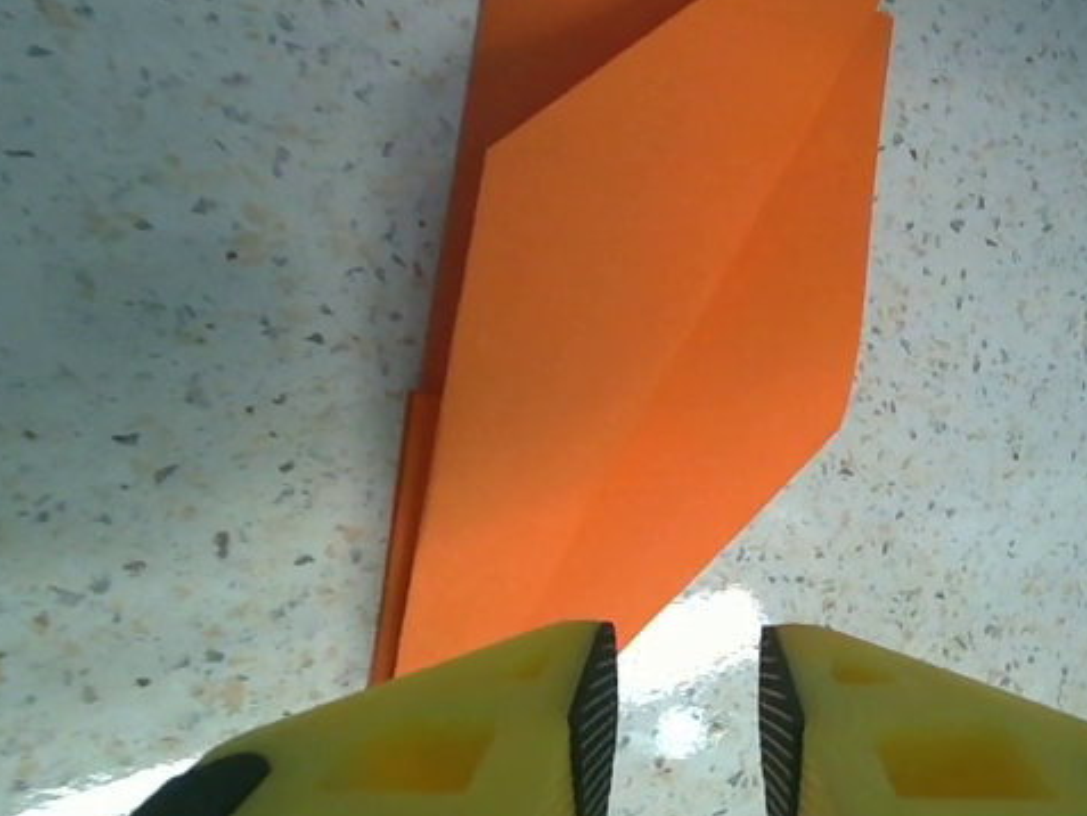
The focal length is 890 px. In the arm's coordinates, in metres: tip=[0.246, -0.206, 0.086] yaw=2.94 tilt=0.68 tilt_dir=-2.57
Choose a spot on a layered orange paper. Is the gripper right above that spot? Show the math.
Layered orange paper: pixel (648, 315)
Where the gripper would land: (497, 535)
Error right in the image ~ 0.027 m
Error up in the image ~ 0.038 m
Image right, in the arm's axes = (cos(yaw), sin(yaw)) = (cos(2.94), sin(2.94)) = (-0.980, 0.200)
Image up, in the arm's axes = (-sin(yaw), cos(yaw)) = (-0.200, -0.980)
Move = error right * image right + error up * image up = 0.027 * (-0.980, 0.200) + 0.038 * (-0.200, -0.980) = (-0.034, -0.032) m
New position = tip + move = (0.246, -0.206) + (-0.034, -0.032) = (0.212, -0.238) m
Length of the move = sqrt((-0.034)**2 + (-0.032)**2) = 0.047 m
Lined up (within 0.02 m)? 0.047 >= 0.02, so no
